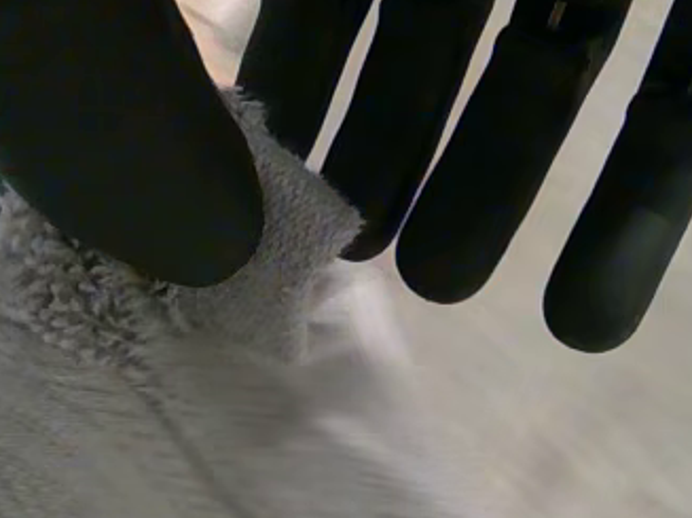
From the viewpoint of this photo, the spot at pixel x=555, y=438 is 65.6 centimetres away.
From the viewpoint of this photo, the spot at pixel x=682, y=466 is 60.3 centimetres away.
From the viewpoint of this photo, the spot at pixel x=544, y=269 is 70.3 centimetres away.
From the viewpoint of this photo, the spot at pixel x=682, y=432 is 61.1 centimetres away.
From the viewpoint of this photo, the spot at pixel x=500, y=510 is 66.1 centimetres away.
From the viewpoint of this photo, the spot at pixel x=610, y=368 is 65.2 centimetres away.
